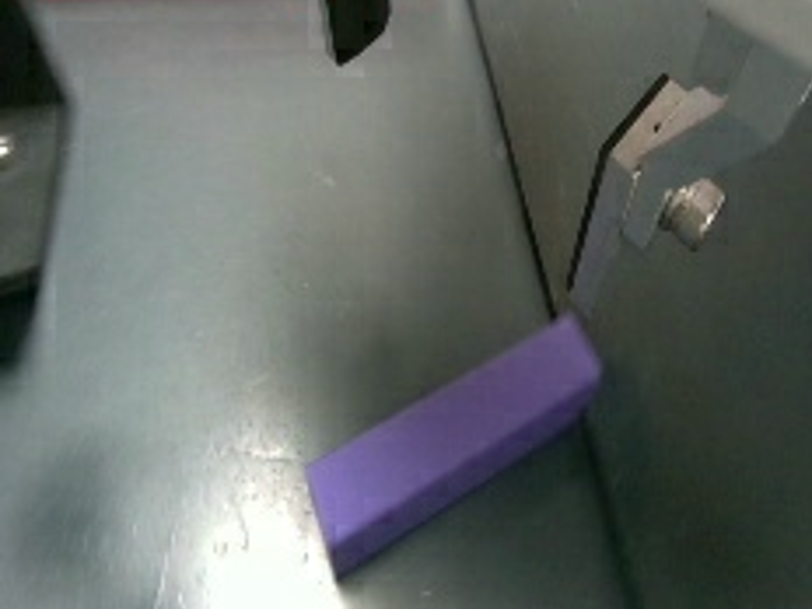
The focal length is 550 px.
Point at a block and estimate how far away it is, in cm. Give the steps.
Location: (411, 467)
Edge pixels: (320, 524), (590, 347)
Size in the image = √((590 - 320)² + (524 - 347)²) = 323 px
Real size ≈ 10.0 cm
Depth = focal length × real size / size in the image = 550 × 10.0 / 323 = 17.0 cm
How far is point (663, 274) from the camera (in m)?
0.198
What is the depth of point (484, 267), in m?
0.243
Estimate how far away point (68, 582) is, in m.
0.174
